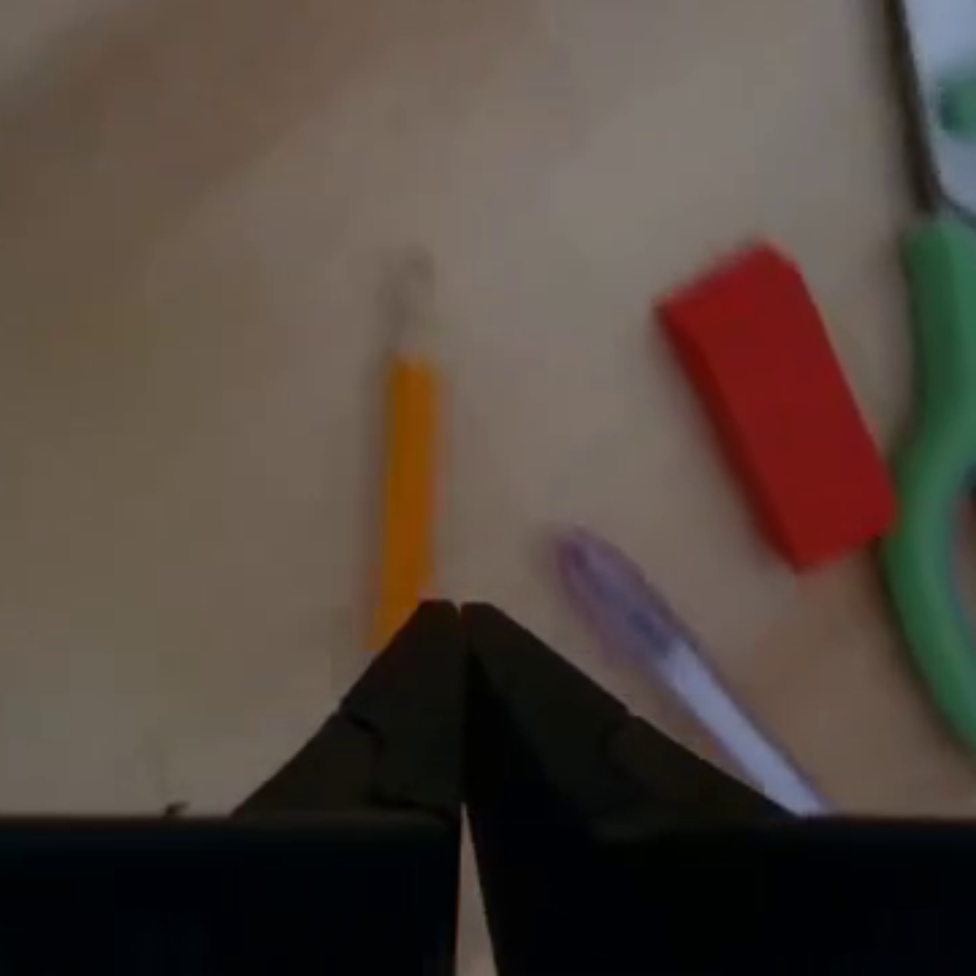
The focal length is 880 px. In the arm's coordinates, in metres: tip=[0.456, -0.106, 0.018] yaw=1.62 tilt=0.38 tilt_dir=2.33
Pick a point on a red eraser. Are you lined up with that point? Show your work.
Red eraser: pixel (776, 402)
Going straight down, the gripper lands at: (414, 616)
Error right in the image ≈ 0.057 m
Error up in the image ≈ 0.030 m
Image right, in the arm's axes = (cos(yaw), sin(yaw)) = (cos(1.62), sin(1.62)) = (-0.049, 0.999)
Image up, in the arm's axes = (-sin(yaw), cos(yaw)) = (-0.999, -0.049)
Move = error right × image right + error up × image up = 0.057 × (-0.049, 0.999) + 0.030 × (-0.999, -0.049) = (-0.033, 0.055) m
New position = tip + move = (0.456, -0.106) + (-0.033, 0.055) = (0.423, -0.051) m
Length of the move = √((-0.033)² + 0.055²) = 0.064 m
Lined up (within 0.02 m)? 0.064 ≥ 0.02, so no
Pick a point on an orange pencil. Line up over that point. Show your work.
Orange pencil: pixel (408, 492)
Going straight down, the gripper lands at: (414, 616)
Error right in the image ≈ -0.001 m
Error up in the image ≈ 0.018 m
Image right, in the arm's axes = (cos(yaw), sin(yaw)) = (cos(1.62), sin(1.62)) = (-0.049, 0.999)
Image up, in the arm's axes = (-sin(yaw), cos(yaw)) = (-0.999, -0.049)
Move = error right × image right + error up × image up = -0.001 × (-0.049, 0.999) + 0.018 × (-0.999, -0.049) = (-0.018, -0.002) m
New position = tip + move = (0.456, -0.106) + (-0.018, -0.002) = (0.438, -0.108) m
Length of the move = √((-0.018)² + (-0.002)²) = 0.018 m
Already lined up (within 0.02 m)? 0.018 < 0.02, so yes
